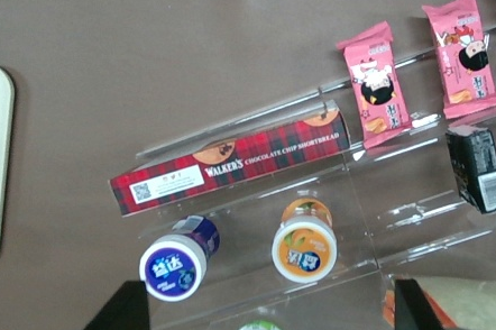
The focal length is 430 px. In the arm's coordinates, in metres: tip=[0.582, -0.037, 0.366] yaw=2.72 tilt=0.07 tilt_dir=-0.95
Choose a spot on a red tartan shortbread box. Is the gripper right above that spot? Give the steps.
Red tartan shortbread box: pixel (241, 158)
Where the gripper would land: (314, 151)
Offset right in the image: about -0.065 m
Offset up in the image: about 0.009 m
Image right, in the arm's axes = (cos(yaw), sin(yaw)) = (cos(2.72), sin(2.72)) = (-0.912, 0.409)
Image up, in the arm's axes = (-sin(yaw), cos(yaw)) = (-0.409, -0.912)
Move = offset right * image right + offset up * image up = -0.065 * (-0.912, 0.409) + 0.009 * (-0.409, -0.912) = (0.056, -0.035) m
Target = tip + move = (0.582, -0.037) + (0.056, -0.035) = (0.638, -0.072) m
Distance to move = sqrt(0.056^2 + (-0.035)^2) = 0.066 m
Lined up (within 0.02 m)? 0.066 >= 0.02, so no
